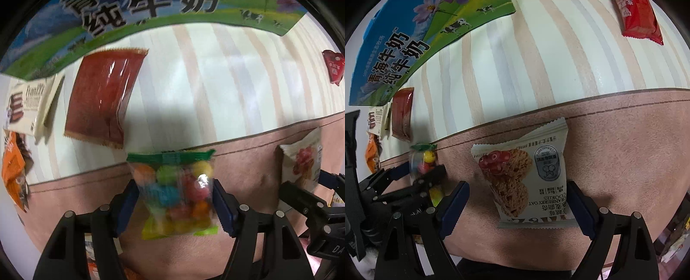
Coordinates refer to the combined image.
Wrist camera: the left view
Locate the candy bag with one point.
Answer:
[174, 193]

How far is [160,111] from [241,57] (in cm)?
11.4

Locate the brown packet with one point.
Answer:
(103, 97)

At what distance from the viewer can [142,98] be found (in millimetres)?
125

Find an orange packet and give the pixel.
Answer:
[14,170]

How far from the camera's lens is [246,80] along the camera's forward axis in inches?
4.62

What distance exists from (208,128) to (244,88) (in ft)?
0.204

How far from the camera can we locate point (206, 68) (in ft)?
0.389

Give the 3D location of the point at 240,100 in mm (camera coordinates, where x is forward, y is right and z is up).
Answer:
(121, 71, 47)

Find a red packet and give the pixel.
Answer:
[332, 64]

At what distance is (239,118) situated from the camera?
12.2 centimetres

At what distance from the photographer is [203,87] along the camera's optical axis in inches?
4.80

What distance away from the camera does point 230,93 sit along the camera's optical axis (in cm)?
12.1

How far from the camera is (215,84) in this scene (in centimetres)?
12.1

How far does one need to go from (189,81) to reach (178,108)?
0.030m

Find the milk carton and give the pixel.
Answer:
[150,19]

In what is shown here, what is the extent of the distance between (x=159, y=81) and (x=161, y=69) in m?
0.014

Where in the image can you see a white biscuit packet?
[28,107]

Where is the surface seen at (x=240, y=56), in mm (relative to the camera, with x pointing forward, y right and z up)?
(112, 78, 103)

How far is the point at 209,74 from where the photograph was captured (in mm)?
120
